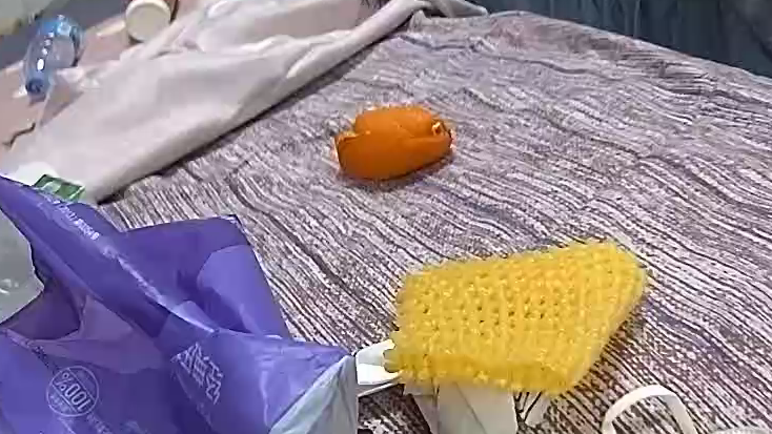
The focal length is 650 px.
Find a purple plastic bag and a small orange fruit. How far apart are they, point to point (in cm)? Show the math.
Purple plastic bag: pixel (138, 360), depth ≈ 14.1 cm
Small orange fruit: pixel (389, 143), depth ≈ 36.9 cm
Difference in the image plane ≈ 13.4 cm
Depth difference = 36.9 - 14.1 = 22.8 cm
Total distance = sqrt(difference in the image plane^2 + depth difference^2) = sqrt(13.4^2 + 22.8^2) = 26.4 cm
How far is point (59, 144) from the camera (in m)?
0.503
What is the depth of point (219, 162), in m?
0.487
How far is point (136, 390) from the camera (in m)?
0.142
